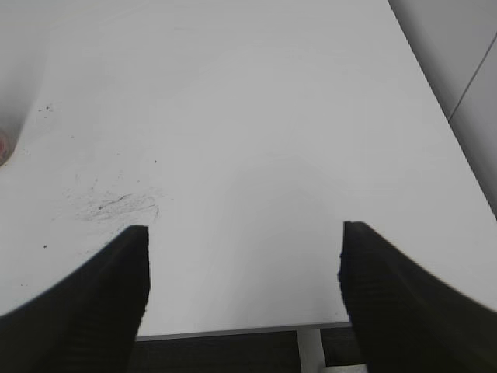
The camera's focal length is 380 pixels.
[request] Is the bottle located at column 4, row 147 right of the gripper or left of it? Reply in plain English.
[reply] Aligning the TCP with the bottle located at column 4, row 147 requires a shift to the left.
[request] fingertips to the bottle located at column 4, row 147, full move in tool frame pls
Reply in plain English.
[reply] The fingertips will meet the bottle located at column 4, row 147 after a gripper-frame move of 27.1 cm to the left, 8.3 cm down and 31.9 cm forward.
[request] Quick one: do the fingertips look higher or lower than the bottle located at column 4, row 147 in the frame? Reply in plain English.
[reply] In the frame, the fingertips appear lower than the bottle located at column 4, row 147.
